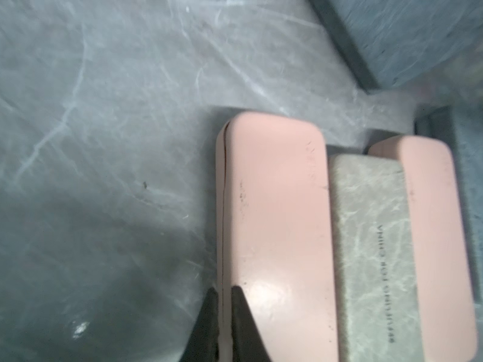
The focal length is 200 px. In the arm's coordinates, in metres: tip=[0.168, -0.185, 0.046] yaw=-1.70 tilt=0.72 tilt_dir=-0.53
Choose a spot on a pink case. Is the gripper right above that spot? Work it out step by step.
Pink case: at (274, 234)
Where the gripper would land: (209, 275)
Offset right in the image ≈ 0.030 m
Offset up in the image ≈ 0.025 m
Image right, in the arm's axes = (cos(yaw), sin(yaw)) = (cos(-1.70), sin(-1.70)) = (-0.129, -0.992)
Image up, in the arm's axes = (-sin(yaw), cos(yaw)) = (0.992, -0.129)
Move = offset right · image right + offset up · image up = 0.030 · (-0.129, -0.992) + 0.025 · (0.992, -0.129) = (0.021, -0.033) m
Target = tip + move = (0.168, -0.185) + (0.021, -0.033) = (0.189, -0.218) m
Length of the move = √(0.021² + (-0.033)²) = 0.039 m
Lined up (within 0.02 m)? 0.039 ≥ 0.02, so no
